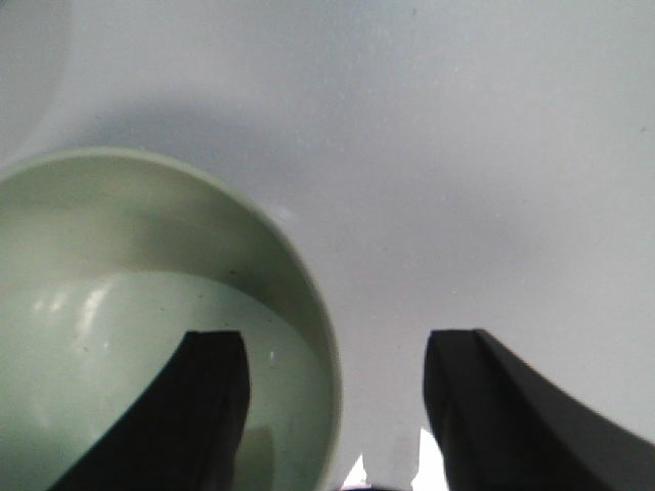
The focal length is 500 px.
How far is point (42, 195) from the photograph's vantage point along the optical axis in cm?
14.4

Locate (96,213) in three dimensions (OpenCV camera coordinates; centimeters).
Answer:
(-7.0, -0.6, 15.7)

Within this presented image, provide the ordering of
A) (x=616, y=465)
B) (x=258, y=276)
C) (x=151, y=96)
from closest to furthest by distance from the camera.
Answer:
(x=616, y=465) < (x=258, y=276) < (x=151, y=96)

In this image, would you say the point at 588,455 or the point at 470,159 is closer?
the point at 588,455

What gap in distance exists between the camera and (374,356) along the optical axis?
189 millimetres

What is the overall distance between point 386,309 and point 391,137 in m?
0.065

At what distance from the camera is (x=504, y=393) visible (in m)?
0.092

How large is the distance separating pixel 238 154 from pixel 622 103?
0.142 m

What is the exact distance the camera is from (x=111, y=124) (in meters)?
0.200

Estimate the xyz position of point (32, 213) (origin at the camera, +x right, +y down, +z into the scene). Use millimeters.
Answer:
(-85, -6, 147)

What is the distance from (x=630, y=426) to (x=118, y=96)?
227mm

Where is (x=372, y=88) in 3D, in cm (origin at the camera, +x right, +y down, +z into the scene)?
(1.8, -5.5, 19.1)

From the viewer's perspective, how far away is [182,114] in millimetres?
197

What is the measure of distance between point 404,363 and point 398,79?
107 millimetres

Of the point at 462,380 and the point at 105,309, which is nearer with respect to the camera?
the point at 462,380

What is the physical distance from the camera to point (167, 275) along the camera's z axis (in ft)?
0.592

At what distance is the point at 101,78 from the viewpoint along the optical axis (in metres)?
0.201

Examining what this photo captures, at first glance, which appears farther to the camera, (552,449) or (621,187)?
(621,187)

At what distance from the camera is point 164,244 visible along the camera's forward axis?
173 millimetres

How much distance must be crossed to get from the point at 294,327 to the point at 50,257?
82mm

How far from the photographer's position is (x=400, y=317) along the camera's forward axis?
0.189 m

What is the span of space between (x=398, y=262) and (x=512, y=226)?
0.142 feet

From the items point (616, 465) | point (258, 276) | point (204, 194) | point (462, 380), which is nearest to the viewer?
point (616, 465)
